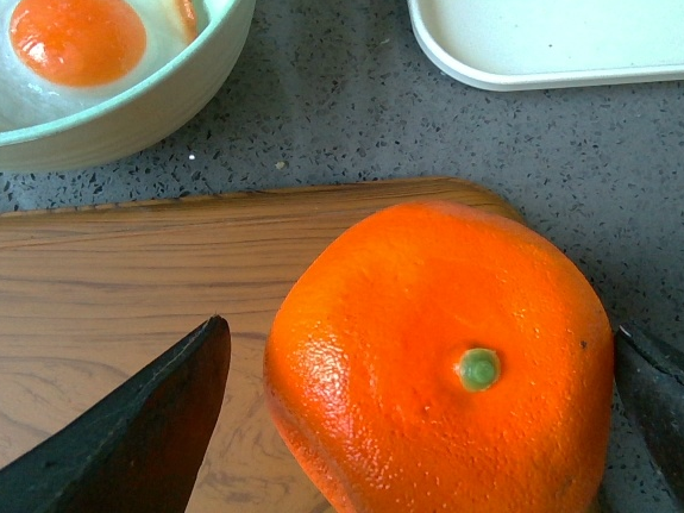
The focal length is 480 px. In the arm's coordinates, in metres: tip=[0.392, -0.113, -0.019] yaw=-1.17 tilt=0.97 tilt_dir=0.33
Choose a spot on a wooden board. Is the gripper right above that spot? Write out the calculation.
Wooden board: at (101, 286)
Spot straight below the gripper: (415, 334)
Gap right in the picture ≈ -0.085 m
Gap up in the picture ≈ 0.020 m
Picture right, in the arm's axes = (cos(yaw), sin(yaw)) = (cos(-1.17), sin(-1.17)) = (0.390, -0.921)
Picture up, in the arm's axes = (-sin(yaw), cos(yaw)) = (0.921, 0.390)
Move = gap right × picture right + gap up × picture up = -0.085 × (0.390, -0.921) + 0.020 × (0.921, 0.390) = (-0.015, 0.086) m
New position = tip + move = (0.392, -0.113) + (-0.015, 0.086) = (0.377, -0.027) m
Distance to move = √((-0.015)² + 0.086²) = 0.087 m
Lined up (within 0.02 m)? 0.087 ≥ 0.02, so no
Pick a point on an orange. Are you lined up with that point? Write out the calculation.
Orange: at (439, 355)
Spot straight below the gripper: (415, 334)
Gap right in the picture ≈ 0.000 m
Gap up in the picture ≈ -0.009 m
Picture right, in the arm's axes = (cos(yaw), sin(yaw)) = (cos(-1.17), sin(-1.17)) = (0.390, -0.921)
Picture up, in the arm's axes = (-sin(yaw), cos(yaw)) = (0.921, 0.390)
Move = gap right × picture right + gap up × picture up = 0.000 × (0.390, -0.921) + (-0.009) × (0.921, 0.390) = (-0.008, -0.004) m
New position = tip + move = (0.392, -0.113) + (-0.008, -0.004) = (0.384, -0.117) m
Distance to move = √((-0.008)² + (-0.004)²) = 0.009 m
Lined up (within 0.02 m)? 0.009 < 0.02, so yes
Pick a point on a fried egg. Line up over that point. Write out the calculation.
Fried egg: at (93, 16)
Spot straight below the gripper: (415, 334)
Gap right in the picture ≈ -0.099 m
Gap up in the picture ≈ 0.100 m
Picture right, in the arm's axes = (cos(yaw), sin(yaw)) = (cos(-1.17), sin(-1.17)) = (0.390, -0.921)
Picture up, in the arm's axes = (-sin(yaw), cos(yaw)) = (0.921, 0.390)
Move = gap right × picture right + gap up × picture up = -0.099 × (0.390, -0.921) + 0.100 × (0.921, 0.390) = (0.053, 0.130) m
New position = tip + move = (0.392, -0.113) + (0.053, 0.130) = (0.445, 0.017) m
Distance to move = √(0.053² + 0.130²) = 0.140 m
Already lined up (within 0.02 m)? 0.140 ≥ 0.02, so no
